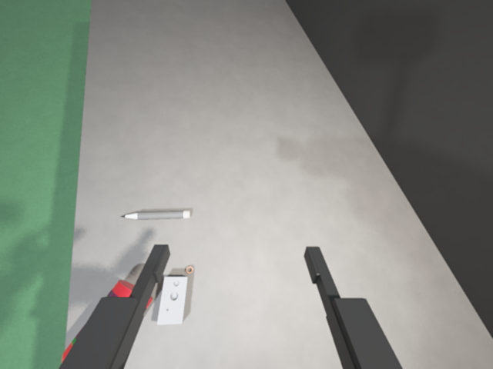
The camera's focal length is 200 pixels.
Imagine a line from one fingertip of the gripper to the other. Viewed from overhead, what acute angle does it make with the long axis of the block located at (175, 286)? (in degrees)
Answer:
89 degrees
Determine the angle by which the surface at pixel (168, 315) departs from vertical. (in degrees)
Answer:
90 degrees
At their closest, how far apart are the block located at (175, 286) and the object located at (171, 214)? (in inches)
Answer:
4.6 in
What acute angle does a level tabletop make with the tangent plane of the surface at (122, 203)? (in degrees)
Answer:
0 degrees
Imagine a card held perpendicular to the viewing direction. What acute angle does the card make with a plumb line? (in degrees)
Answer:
62 degrees
